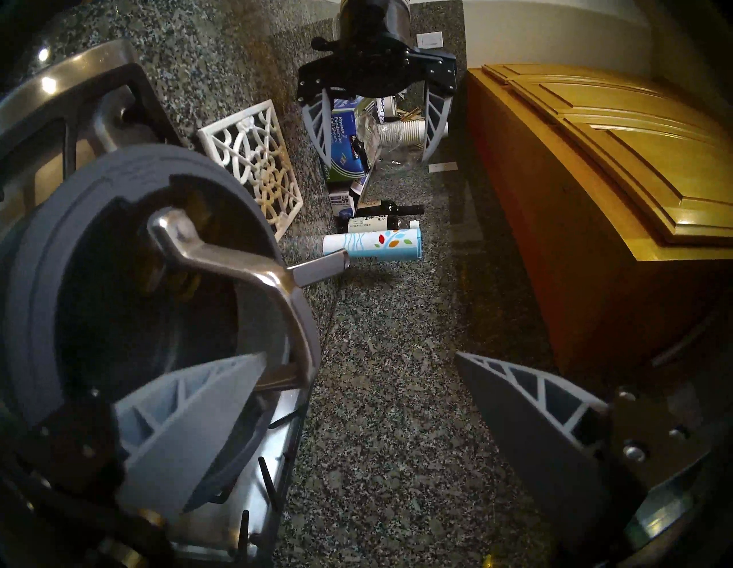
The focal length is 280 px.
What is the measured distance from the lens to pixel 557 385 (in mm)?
70

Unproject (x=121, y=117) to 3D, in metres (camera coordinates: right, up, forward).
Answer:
(-0.192, 0.132, 0.180)

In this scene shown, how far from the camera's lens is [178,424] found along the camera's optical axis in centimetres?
6.1

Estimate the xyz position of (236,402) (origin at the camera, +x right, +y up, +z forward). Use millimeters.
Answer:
(-42, -41, 90)

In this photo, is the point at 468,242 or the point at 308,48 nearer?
the point at 308,48

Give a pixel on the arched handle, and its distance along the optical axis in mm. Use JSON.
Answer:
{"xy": [238, 261], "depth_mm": 95}

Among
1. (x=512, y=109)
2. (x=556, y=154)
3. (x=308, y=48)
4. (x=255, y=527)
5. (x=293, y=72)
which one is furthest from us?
(x=512, y=109)

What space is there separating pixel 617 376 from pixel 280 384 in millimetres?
583

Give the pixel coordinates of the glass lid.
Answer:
(40, 277)

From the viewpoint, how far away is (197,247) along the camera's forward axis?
0.308 feet

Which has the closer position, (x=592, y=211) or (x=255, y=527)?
(x=255, y=527)

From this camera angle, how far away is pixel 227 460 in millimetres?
124

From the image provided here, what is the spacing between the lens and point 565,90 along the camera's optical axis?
666mm

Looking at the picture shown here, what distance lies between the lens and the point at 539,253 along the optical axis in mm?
549

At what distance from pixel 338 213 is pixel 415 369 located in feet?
1.320

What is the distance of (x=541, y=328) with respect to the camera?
520mm

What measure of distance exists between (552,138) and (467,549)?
0.712 metres

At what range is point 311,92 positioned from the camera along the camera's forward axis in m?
0.232

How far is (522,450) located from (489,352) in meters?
0.498
